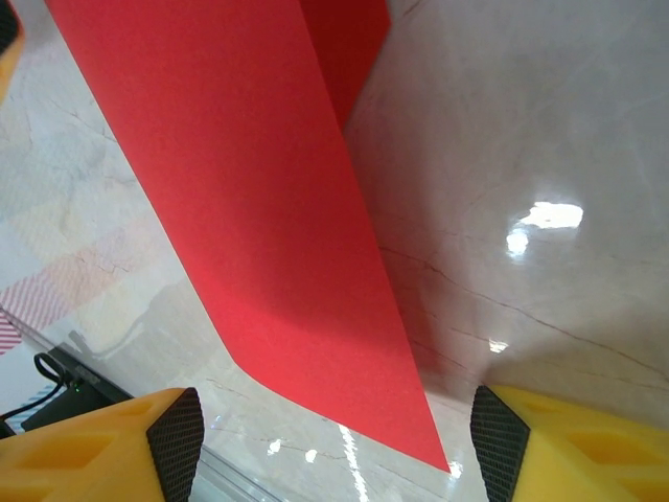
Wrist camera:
For a straight-on approach to the red paper at [210, 91], what lateral and vertical repositioning does the gripper need first?
Answer:
Left 27 millimetres, then up 65 millimetres.
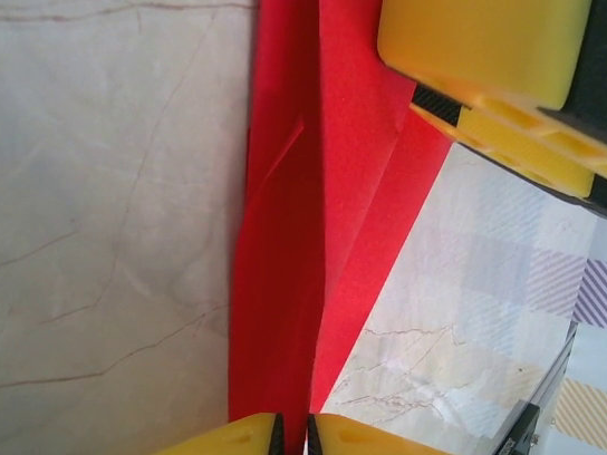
For a straight-on approach to the red sheet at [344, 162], what lateral and vertical repositioning does the gripper need first?
Answer:
Right 10 millimetres, then up 53 millimetres.
